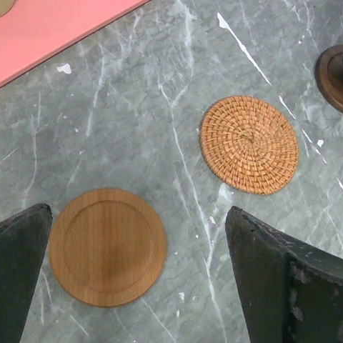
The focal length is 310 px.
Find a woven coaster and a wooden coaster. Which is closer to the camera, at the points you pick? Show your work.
Woven coaster: pixel (249, 145), depth ≈ 28.9 cm
Wooden coaster: pixel (107, 246), depth ≈ 23.9 cm
Compare the depths: 23.9 < 28.9
Closer to the camera: wooden coaster
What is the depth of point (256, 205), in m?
0.28
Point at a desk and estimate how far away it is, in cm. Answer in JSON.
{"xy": [134, 106], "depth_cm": 28.4}
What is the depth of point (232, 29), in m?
0.33
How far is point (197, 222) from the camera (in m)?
0.26
